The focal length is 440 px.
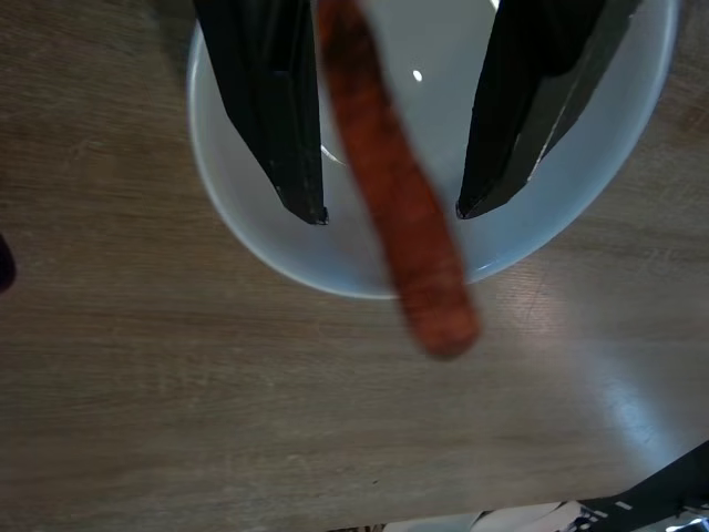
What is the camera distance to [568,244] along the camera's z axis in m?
0.27

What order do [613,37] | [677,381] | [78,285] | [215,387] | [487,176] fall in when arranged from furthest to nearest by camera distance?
[677,381]
[215,387]
[78,285]
[487,176]
[613,37]

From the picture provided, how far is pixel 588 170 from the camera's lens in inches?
6.84

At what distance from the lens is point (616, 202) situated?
0.25 metres

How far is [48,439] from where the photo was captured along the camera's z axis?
0.31m

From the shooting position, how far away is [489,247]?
0.20 metres

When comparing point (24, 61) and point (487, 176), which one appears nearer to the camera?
point (487, 176)

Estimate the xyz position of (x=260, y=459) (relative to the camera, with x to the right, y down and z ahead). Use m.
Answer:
(-0.086, 0.165, 0.392)

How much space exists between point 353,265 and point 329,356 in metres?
0.13

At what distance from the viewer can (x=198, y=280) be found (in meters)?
0.23

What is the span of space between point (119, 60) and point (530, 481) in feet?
2.14

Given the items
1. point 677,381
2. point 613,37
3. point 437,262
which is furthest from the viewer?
point 677,381

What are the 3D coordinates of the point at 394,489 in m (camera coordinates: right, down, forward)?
(0.044, 0.252, 0.515)

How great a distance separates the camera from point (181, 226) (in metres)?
0.21

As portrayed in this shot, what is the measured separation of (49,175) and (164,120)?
0.06m

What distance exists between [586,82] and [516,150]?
14 mm

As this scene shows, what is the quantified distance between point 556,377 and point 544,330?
0.277ft

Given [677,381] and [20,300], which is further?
[677,381]

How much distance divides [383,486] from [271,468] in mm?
153

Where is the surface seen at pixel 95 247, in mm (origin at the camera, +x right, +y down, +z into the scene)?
(-122, -12, 205)

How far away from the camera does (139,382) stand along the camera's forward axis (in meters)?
0.28

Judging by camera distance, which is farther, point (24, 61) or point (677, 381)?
point (677, 381)

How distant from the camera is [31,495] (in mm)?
357
